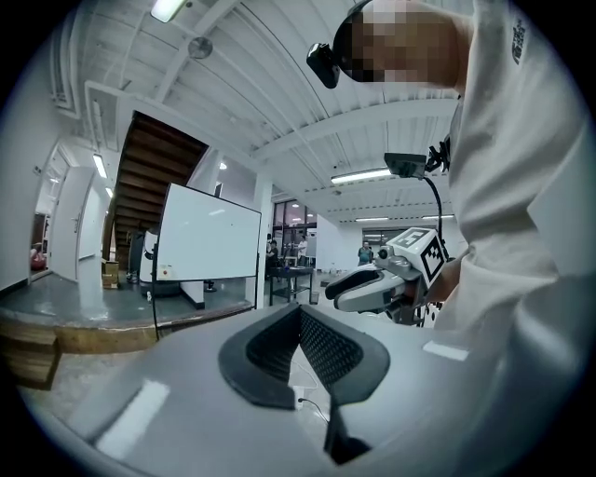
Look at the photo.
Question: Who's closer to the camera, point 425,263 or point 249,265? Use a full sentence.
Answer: Comparing how far point 425,263 and point 249,265 are from the camera, the nearer is point 425,263.

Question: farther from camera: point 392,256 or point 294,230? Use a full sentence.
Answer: As for point 392,256 and point 294,230, the farther away is point 294,230.

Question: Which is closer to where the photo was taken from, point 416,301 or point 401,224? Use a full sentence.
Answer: In the depth comparison of point 416,301 and point 401,224, the closer one is point 416,301.

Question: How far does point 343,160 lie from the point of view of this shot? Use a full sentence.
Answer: The estimated depth of point 343,160 from the camera is 239 cm.

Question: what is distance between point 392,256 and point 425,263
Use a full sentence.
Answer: The actual distance between point 392,256 and point 425,263 is close to 6 cm.

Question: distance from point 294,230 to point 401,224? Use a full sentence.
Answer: The distance of point 294,230 from point 401,224 is about 387 cm.

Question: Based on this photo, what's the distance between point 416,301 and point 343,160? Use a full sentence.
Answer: As the crow flies, point 416,301 to point 343,160 is 280 cm.

